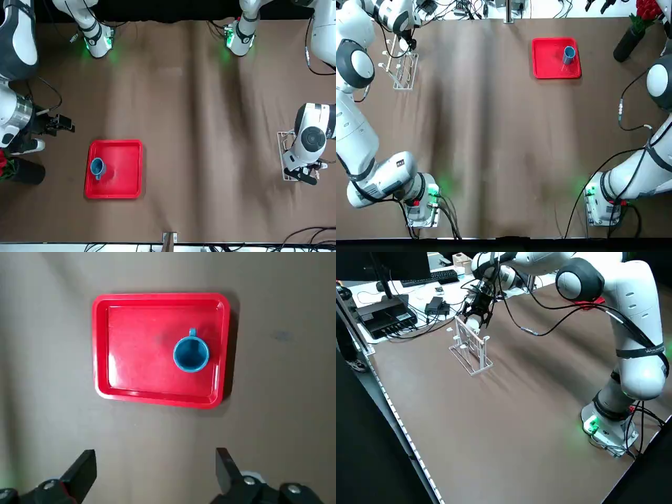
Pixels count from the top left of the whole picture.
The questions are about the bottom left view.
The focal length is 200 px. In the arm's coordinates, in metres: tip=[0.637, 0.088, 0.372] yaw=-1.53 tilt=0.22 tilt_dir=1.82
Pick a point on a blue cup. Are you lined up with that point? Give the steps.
Blue cup: at (190, 353)
Spot straight below the gripper: (197, 377)
Offset right in the picture ≈ -0.017 m
Offset up in the picture ≈ 0.059 m
Picture right, in the arm's axes = (cos(yaw), sin(yaw)) = (cos(-1.53), sin(-1.53)) = (0.041, -0.999)
Picture up, in the arm's axes = (-sin(yaw), cos(yaw)) = (0.999, 0.041)
Move = offset right × picture right + offset up × picture up = -0.017 × (0.041, -0.999) + 0.059 × (0.999, 0.041) = (0.058, 0.019) m
New position = tip + move = (0.637, 0.088) + (0.058, 0.019) = (0.695, 0.107) m
Distance to move = √(0.058² + 0.019²) = 0.061 m
Lined up (within 0.02 m)? 0.061 ≥ 0.02, so no
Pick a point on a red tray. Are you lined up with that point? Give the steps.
Red tray: at (131, 372)
Spot straight below the gripper: (197, 377)
Offset right in the picture ≈ -0.175 m
Offset up in the picture ≈ 0.009 m
Picture right, in the arm's axes = (cos(yaw), sin(yaw)) = (cos(-1.53), sin(-1.53)) = (0.041, -0.999)
Picture up, in the arm's axes = (-sin(yaw), cos(yaw)) = (0.999, 0.041)
Move = offset right × picture right + offset up × picture up = -0.175 × (0.041, -0.999) + 0.009 × (0.999, 0.041) = (0.002, 0.175) m
New position = tip + move = (0.637, 0.088) + (0.002, 0.175) = (0.639, 0.263) m
Distance to move = √(0.002² + 0.175²) = 0.175 m
Lined up (within 0.02 m)? 0.175 ≥ 0.02, so no
